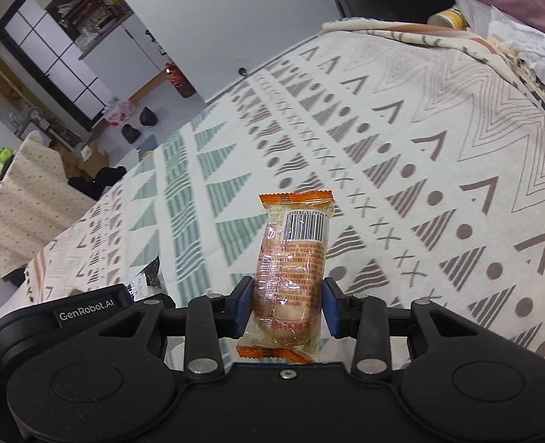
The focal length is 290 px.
Query: Depth to the orange biscuit packet, please. I need it in centimeters. Just the number. If it isn't there, say "N/A".
Result: 13.3
